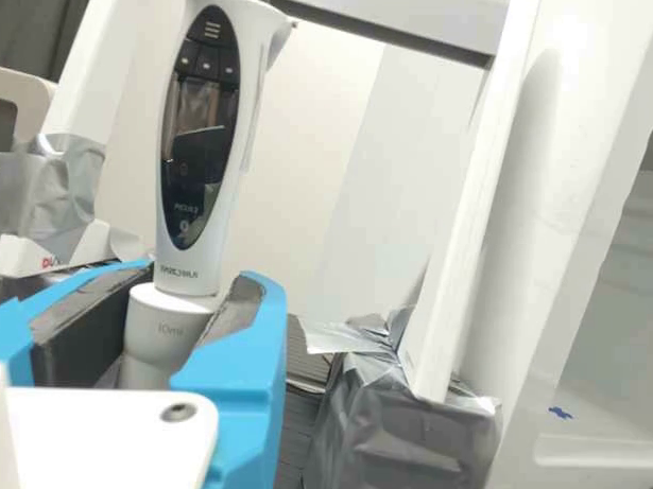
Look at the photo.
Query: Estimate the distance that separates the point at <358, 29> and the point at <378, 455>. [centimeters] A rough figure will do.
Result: The distance is about 29 centimeters.
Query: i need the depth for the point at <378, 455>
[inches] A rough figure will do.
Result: I'd estimate 12 inches.
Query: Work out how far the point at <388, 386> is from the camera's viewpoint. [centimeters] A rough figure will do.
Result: Its depth is about 29 centimeters.
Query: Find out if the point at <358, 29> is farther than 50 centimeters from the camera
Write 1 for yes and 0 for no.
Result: 0
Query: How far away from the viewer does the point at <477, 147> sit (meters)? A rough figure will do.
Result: About 0.30 meters.
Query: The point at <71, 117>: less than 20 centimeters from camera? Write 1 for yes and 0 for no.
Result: 0
